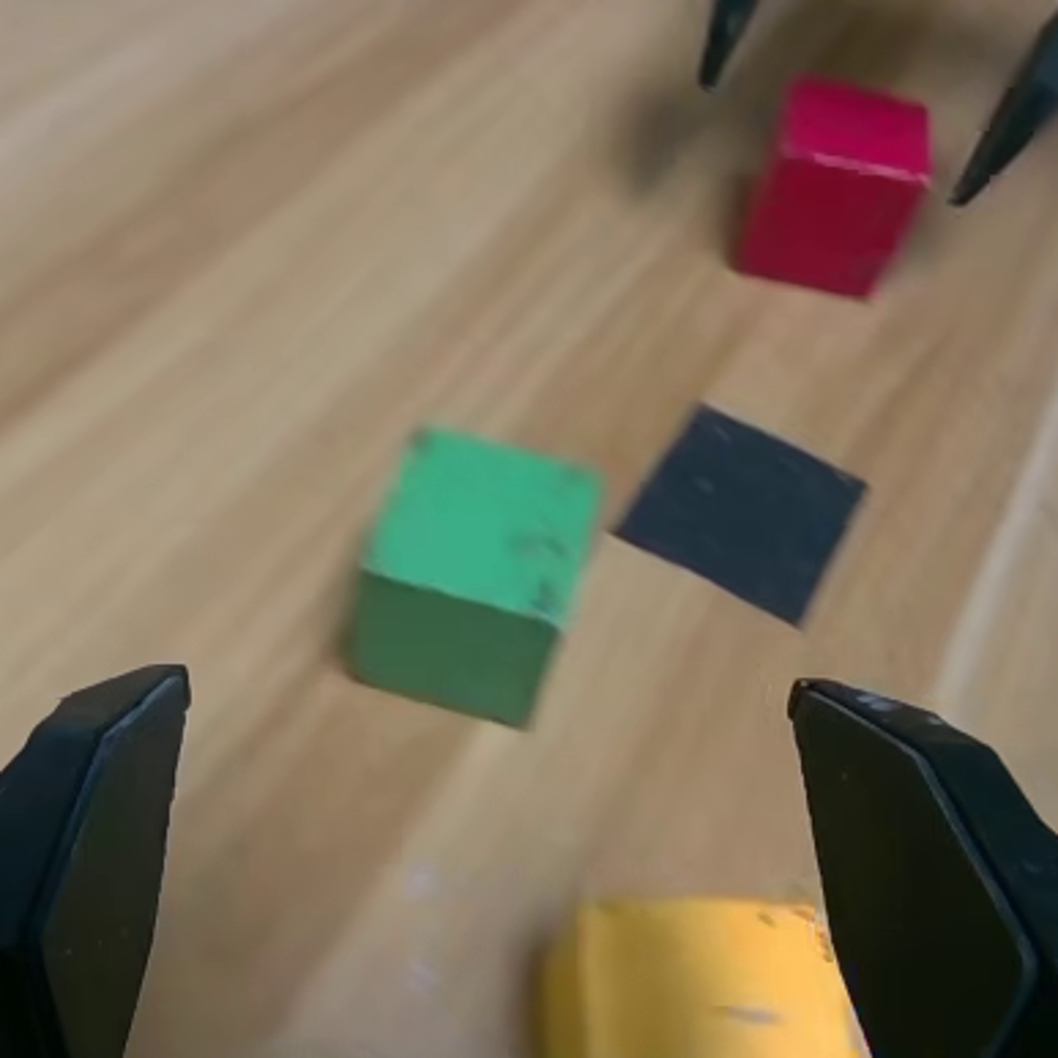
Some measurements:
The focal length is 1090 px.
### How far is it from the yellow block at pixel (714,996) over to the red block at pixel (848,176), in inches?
approx 9 in

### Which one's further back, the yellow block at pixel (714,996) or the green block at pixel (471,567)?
That's the green block.

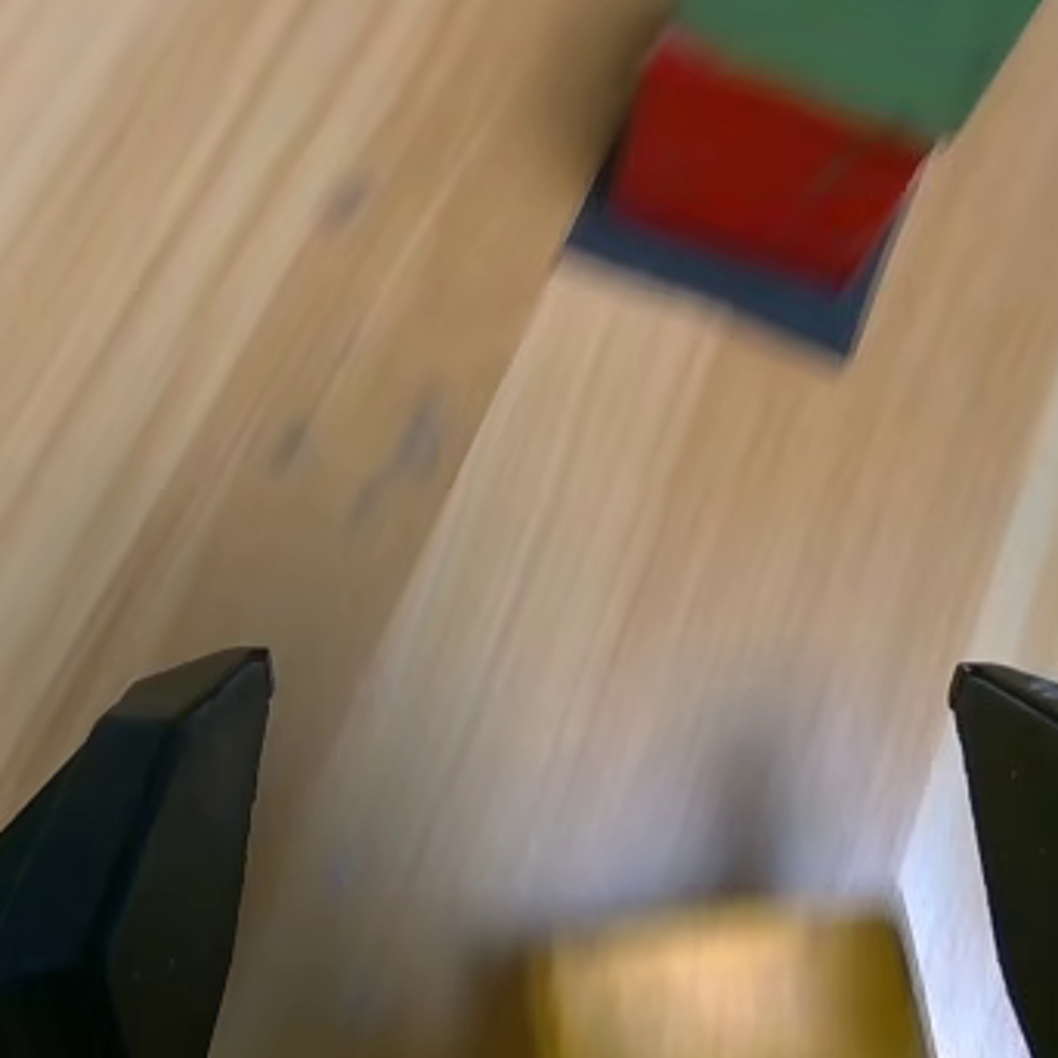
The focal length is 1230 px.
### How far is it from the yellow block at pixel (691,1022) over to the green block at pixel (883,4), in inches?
approx 5 in

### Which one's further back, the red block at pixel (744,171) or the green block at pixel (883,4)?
That's the red block.

